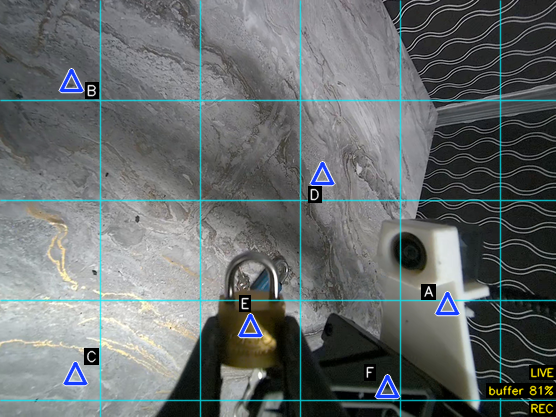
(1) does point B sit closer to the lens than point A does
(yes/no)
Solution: No
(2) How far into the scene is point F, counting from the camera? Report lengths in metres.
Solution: 0.116
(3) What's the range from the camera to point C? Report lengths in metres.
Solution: 0.190
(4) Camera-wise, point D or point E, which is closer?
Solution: point E
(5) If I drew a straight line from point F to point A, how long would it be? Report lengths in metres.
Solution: 0.052
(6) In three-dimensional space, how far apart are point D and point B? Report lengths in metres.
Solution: 0.326
